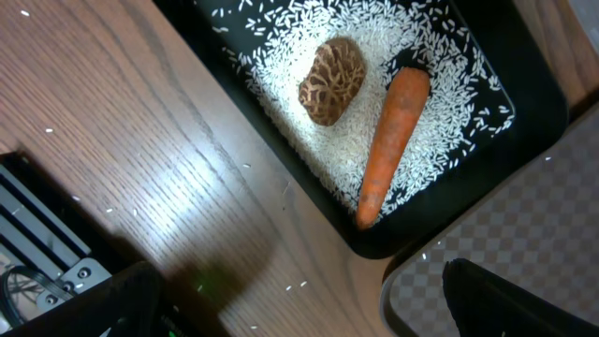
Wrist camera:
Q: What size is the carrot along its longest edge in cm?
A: 13 centimeters.
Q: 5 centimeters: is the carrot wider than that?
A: No.
